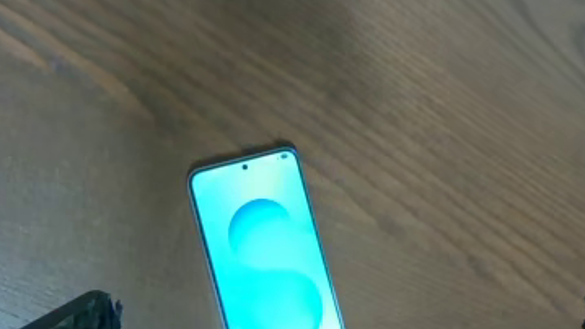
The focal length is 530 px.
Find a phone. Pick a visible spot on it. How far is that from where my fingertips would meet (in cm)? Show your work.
Where the fingertips would meet: at (344, 325), depth ~ 9.5 cm
Phone: at (271, 277), depth ~ 31.6 cm
Forward = object depth - fingertip depth = 31.6 - 9.5 = 22.1 cm
Right of the fingertips ~ -4.6 cm
Down from the fingertips ~ 5.0 cm
Distance = sqrt(forward**2 + right**2 + down**2) = sqrt(22.1**2 + (-4.6)**2 + 5.0**2) = 23.1 cm
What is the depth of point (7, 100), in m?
0.276
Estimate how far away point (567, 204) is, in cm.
45.0
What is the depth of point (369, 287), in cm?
35.3
